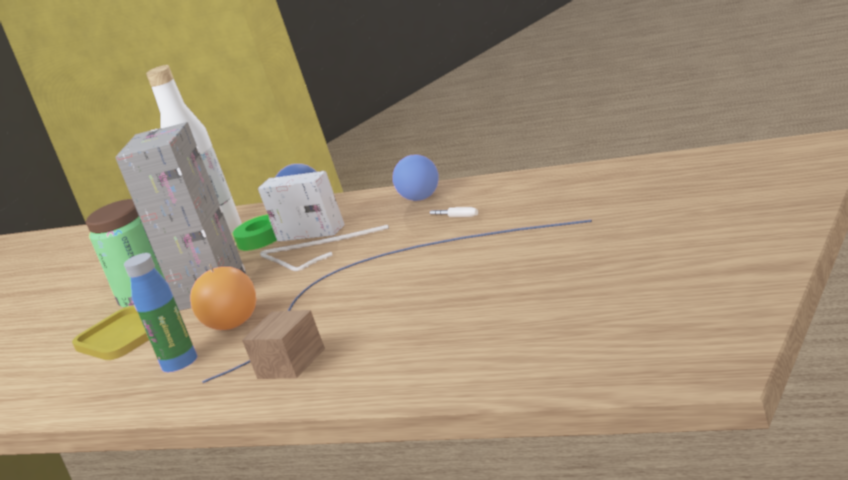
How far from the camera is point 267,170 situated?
4.288m

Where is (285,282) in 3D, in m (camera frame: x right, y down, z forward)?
(-0.163, 0.050, 1.846)

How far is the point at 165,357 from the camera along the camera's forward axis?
1704mm

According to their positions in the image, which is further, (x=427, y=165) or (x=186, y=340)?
(x=427, y=165)

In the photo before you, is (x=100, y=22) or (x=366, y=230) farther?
(x=100, y=22)

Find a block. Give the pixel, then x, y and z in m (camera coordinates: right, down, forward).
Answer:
(283, 344), at (-0.142, 0.105, 1.585)

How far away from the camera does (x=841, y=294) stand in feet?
10.534

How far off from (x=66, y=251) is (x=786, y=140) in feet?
3.329

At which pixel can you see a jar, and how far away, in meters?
(119, 244), 1.878 meters

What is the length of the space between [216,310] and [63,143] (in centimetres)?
294.8

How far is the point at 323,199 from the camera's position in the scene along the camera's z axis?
6.307ft

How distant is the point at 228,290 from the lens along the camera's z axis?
5.684 feet

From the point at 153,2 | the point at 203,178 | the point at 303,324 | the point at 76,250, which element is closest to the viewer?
the point at 303,324

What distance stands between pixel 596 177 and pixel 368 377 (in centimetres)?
44.5

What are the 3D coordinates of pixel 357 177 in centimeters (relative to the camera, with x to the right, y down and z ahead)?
(-20.3, -19.1, 479.9)

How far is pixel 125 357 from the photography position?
1.788m

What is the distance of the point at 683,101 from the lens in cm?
453.0

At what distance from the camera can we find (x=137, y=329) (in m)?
1.846

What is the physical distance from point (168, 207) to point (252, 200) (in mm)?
2557
